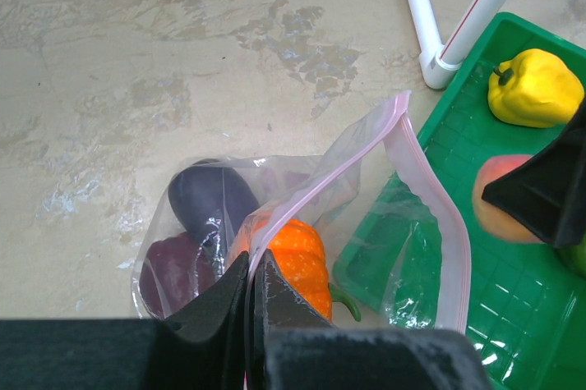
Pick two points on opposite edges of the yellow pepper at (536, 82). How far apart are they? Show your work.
Real size: about 8.2 cm
Edges: (532, 127), (540, 50)
Apparent size = sqrt((540 - 532)^2 + (127 - 50)^2) = 77 px
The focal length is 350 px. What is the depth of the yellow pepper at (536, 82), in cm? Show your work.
Depth = focal length * real size / apparent size = 350 * 8.2 / 77 = 37.3 cm
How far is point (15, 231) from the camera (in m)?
0.39
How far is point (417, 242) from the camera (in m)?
0.38
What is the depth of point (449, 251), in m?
0.18
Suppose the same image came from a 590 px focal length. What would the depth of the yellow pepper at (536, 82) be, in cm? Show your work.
Depth = focal length * real size / apparent size = 590 * 8.2 / 77 = 62.8 cm
